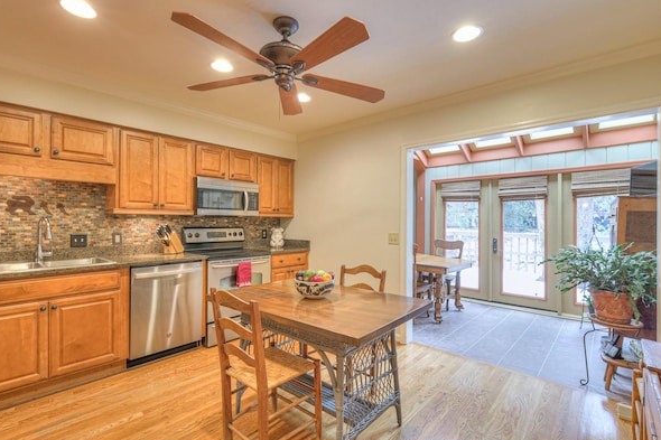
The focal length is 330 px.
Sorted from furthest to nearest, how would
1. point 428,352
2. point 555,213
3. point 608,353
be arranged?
point 555,213, point 428,352, point 608,353

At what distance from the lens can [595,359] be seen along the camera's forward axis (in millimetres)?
3046

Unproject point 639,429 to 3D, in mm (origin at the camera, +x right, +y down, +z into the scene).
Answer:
(1553, 1054, 1624)

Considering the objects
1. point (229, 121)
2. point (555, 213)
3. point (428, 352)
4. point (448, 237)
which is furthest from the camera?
point (448, 237)

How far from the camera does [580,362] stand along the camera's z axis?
2.98 m

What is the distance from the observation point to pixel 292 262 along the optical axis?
415cm

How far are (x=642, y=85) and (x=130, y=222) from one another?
174 inches

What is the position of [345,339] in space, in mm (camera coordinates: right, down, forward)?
(66, 517, 1410)

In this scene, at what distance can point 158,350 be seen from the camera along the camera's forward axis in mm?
2967

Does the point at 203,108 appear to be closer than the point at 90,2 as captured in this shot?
No

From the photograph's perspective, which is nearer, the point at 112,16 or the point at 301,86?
the point at 112,16

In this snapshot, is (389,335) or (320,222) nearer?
(389,335)

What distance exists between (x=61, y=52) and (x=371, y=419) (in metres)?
3.21

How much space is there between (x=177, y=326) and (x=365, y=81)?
2777mm

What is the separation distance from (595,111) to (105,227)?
14.0 ft

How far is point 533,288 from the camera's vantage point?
471cm

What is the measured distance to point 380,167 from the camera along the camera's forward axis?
360 centimetres

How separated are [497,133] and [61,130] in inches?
144

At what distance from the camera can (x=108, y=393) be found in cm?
244

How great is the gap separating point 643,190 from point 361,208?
2.52 meters

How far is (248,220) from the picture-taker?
439 centimetres

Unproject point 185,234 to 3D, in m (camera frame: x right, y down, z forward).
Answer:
(-1.59, 0.16, 3.63)

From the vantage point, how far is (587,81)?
7.85 feet
